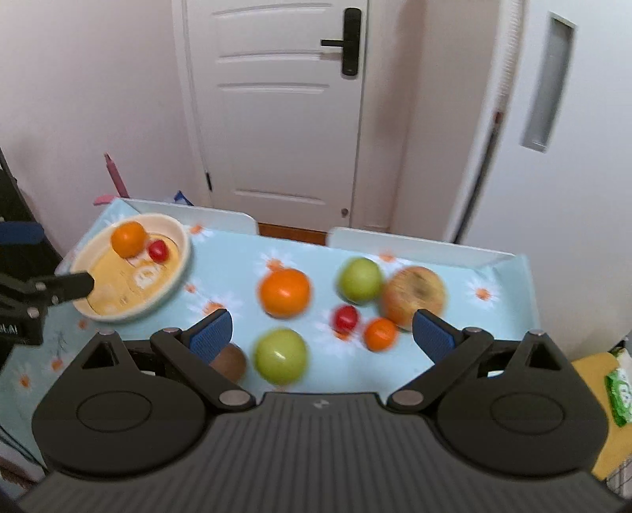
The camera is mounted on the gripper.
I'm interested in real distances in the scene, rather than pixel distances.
spatial distance pixel 481,317 to pixel 126,94 = 1.224 m
pixel 481,317 depth estimate = 0.327 m
direct distance pixel 319,268–pixel 98,57 = 0.998 m
range to pixel 266,159 = 1.335 m
estimated depth of pixel 98,57 = 0.613 m
